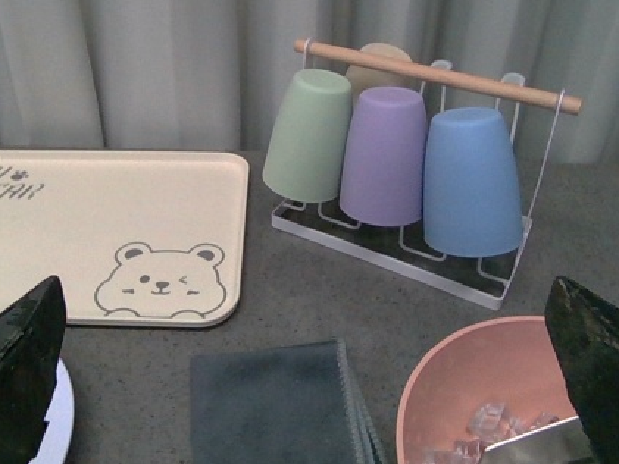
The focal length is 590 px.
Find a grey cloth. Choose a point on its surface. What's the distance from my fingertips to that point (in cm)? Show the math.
Where the fingertips would meet: at (292, 291), depth ≈ 10.0 cm
Grey cloth: at (283, 432), depth ≈ 39.0 cm
Ahead = object depth - fingertip depth = 39.0 - 10.0 = 29.0 cm
Right of the fingertips ≈ 1.7 cm
Down from the fingertips ≈ 16.0 cm
Total distance = sqrt(ahead^2 + right^2 + down^2) = sqrt(29.0^2 + 1.7^2 + 16.0^2) = 33.2 cm
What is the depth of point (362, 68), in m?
0.549
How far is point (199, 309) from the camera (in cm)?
50.2
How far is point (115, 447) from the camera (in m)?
0.394
